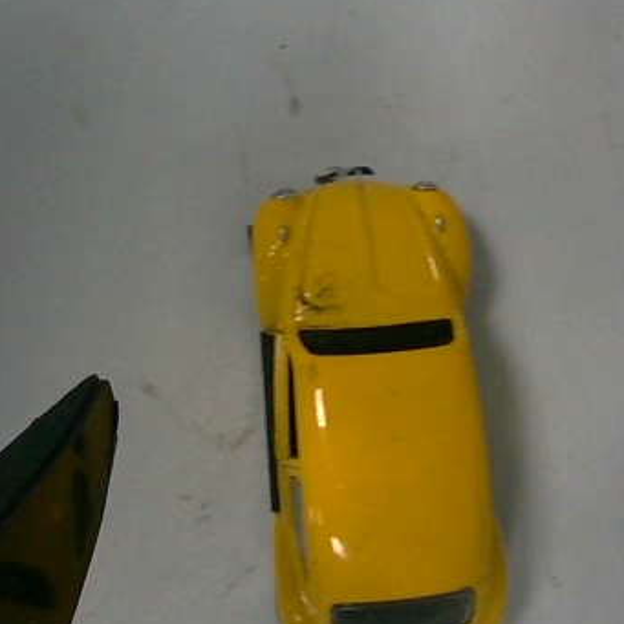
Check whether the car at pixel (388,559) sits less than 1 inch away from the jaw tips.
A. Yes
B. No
B. No
